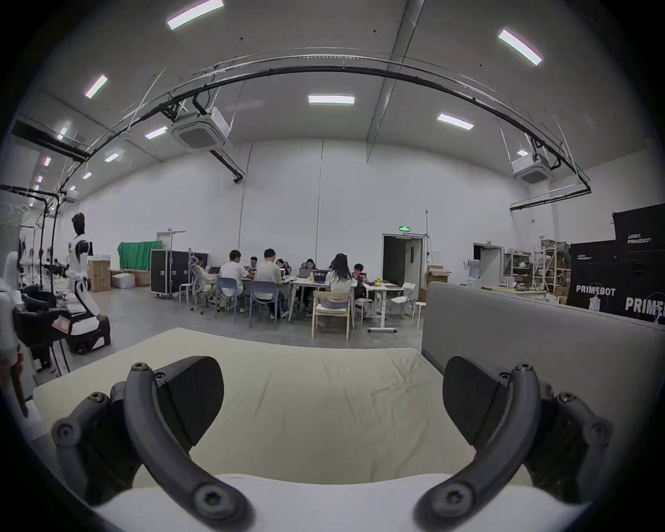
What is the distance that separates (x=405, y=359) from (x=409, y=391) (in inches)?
15.04

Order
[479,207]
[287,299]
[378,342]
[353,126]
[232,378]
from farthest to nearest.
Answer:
[479,207]
[353,126]
[287,299]
[378,342]
[232,378]

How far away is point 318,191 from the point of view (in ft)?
20.041

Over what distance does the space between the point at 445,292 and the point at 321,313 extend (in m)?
2.129

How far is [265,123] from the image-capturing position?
5.118m

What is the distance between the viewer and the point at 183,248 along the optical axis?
597.6 cm

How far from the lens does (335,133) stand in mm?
5842

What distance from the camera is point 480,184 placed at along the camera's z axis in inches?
247.29

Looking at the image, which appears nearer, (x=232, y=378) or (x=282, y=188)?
(x=232, y=378)

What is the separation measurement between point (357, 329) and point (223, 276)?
2581 mm

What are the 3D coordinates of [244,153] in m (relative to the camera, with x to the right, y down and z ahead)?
(-3.227, -4.168, 6.046)

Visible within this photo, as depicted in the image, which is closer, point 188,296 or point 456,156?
point 188,296

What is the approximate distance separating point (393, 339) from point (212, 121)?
4612 millimetres

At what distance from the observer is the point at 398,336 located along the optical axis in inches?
115.85

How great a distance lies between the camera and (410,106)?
411.5cm

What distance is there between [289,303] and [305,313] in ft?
1.791

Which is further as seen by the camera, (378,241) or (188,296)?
(378,241)

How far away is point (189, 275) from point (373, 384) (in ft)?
19.607

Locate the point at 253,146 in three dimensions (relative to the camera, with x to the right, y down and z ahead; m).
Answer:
(-2.934, -4.441, 6.056)

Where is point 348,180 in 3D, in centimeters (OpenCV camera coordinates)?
(52.6, -285.3, 613.4)

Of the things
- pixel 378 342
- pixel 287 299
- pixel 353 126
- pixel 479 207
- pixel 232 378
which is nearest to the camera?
pixel 232 378

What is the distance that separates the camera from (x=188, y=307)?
362.7cm

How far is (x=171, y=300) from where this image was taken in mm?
3986
